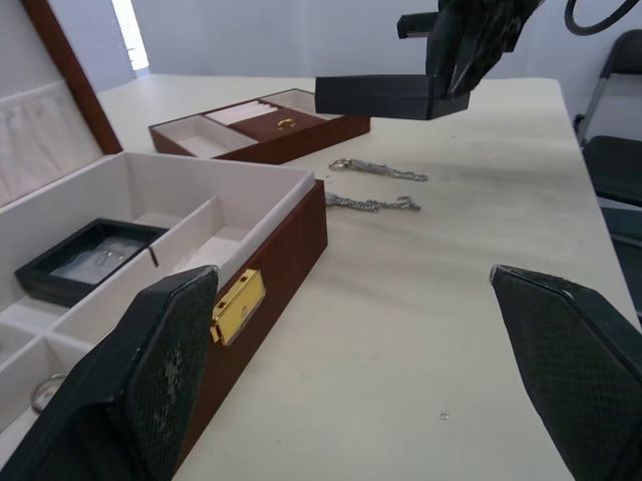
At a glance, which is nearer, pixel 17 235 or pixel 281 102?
pixel 17 235

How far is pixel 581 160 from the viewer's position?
1.187 feet

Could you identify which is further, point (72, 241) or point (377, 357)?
point (72, 241)

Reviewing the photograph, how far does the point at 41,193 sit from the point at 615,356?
292 mm

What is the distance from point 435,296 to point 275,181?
0.398 feet

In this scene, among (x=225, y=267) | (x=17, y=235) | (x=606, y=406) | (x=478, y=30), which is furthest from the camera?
(x=17, y=235)

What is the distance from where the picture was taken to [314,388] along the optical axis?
0.602 feet

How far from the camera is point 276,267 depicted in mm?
207

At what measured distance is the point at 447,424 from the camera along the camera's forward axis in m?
0.163

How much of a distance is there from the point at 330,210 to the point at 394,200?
0.175 feet

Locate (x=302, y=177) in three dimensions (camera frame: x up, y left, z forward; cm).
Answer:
(3.8, 1.2, 24.7)

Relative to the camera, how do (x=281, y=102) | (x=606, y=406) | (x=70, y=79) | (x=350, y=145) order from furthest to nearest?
1. (x=281, y=102)
2. (x=350, y=145)
3. (x=70, y=79)
4. (x=606, y=406)

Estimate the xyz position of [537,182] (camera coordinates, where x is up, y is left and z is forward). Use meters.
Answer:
(0.048, -0.181, 0.333)

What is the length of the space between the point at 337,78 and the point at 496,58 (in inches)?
3.67

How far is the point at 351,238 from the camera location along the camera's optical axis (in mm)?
284

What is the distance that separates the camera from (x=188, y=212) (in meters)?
0.300

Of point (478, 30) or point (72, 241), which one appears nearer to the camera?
point (478, 30)

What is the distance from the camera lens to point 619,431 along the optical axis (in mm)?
61

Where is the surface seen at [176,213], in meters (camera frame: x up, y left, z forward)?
(0.020, 0.112, 0.305)

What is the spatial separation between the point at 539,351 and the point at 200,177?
24.6 cm

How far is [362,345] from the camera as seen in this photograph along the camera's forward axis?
203 millimetres

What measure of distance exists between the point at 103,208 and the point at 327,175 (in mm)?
191

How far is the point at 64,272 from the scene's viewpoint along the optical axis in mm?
246
